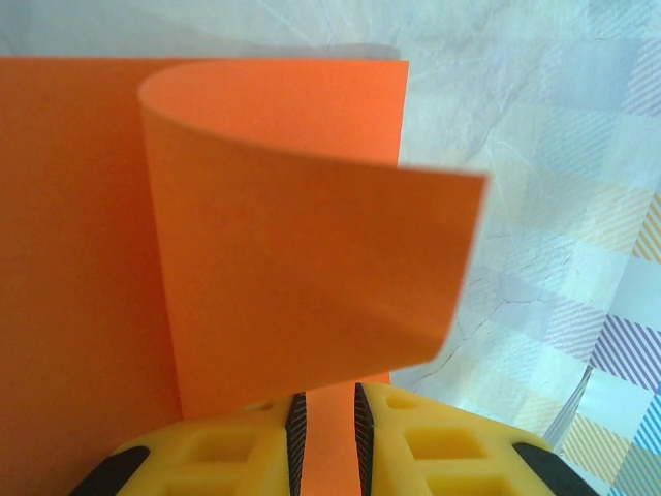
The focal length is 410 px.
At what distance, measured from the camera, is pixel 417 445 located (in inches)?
2.69

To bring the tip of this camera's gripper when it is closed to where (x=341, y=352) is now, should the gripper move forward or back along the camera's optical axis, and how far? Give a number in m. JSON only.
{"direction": "back", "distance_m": 0.019}

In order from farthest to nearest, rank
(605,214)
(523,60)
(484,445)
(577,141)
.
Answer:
(605,214)
(577,141)
(523,60)
(484,445)

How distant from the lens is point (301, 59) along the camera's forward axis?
6.4 cm

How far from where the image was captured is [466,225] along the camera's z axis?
2.71 inches

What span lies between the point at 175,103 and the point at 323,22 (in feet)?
0.10

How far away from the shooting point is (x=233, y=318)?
66 millimetres

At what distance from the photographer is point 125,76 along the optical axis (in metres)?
0.05

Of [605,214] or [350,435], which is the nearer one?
[350,435]

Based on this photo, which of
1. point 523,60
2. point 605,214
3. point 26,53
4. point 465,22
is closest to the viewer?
point 26,53

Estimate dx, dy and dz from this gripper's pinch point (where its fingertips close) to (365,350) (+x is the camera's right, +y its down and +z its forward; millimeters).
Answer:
(7, -16, -17)

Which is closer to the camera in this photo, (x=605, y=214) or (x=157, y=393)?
(x=157, y=393)

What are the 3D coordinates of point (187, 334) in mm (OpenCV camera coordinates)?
(-22, 13, 64)

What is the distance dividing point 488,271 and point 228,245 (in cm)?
12.3

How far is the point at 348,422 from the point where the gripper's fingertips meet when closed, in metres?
0.02

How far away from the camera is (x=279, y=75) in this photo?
0.201 feet

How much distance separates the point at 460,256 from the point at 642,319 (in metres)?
0.63

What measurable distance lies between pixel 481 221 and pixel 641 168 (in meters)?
0.30

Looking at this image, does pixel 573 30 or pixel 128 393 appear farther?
pixel 573 30

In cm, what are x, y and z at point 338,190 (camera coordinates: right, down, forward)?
(0.2, -0.9, 6.3)

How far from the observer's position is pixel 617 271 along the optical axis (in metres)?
0.44

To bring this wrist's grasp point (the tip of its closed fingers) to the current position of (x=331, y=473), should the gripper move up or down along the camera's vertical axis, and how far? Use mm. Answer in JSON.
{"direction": "down", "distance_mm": 27}

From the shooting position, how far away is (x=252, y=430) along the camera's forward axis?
0.07 metres

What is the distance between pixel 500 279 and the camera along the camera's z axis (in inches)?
6.66

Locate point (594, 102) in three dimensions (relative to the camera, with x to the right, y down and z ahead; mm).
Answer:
(123, -67, 183)

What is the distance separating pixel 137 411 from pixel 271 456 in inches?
0.86
